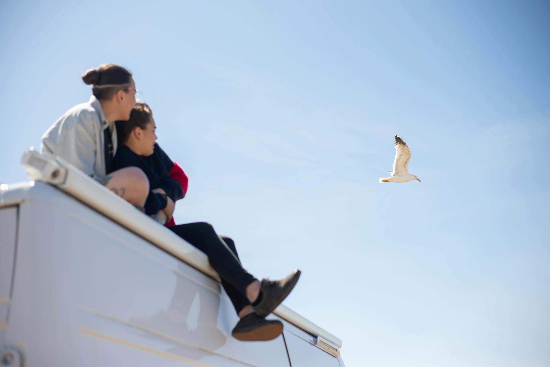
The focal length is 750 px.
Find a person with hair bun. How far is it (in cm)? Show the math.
Position in the image: (99, 133)
Edge pixels: (92, 69), (107, 188)
Span in pixels = √((107 - 92)² + (188 - 69)²) = 120 px
Real span ≈ 61.8 cm
Distance = focal length · real span / span in pixels = 750 · 61.8 / 120 = 386.2 cm
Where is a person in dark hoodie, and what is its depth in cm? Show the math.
Position in the image: (200, 233)
Edge pixels: (117, 122), (278, 335)
Span in pixels = √((278 - 117)² + (335 - 122)²) = 267 px
Real span ≈ 133.7 cm
Distance = focal length · real span / span in pixels = 750 · 133.7 / 267 = 375.6 cm
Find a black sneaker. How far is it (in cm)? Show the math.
Position in the image: (257, 328)
Edge pixels: (231, 332), (282, 327)
Span in pixels = √((282 - 231)² + (332 - 327)²) = 51 px
Real span ≈ 24.1 cm
Distance = focal length · real span / span in pixels = 750 · 24.1 / 51 = 354.4 cm
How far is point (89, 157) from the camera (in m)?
3.788
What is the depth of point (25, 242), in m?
2.569
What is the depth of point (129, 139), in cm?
428.1
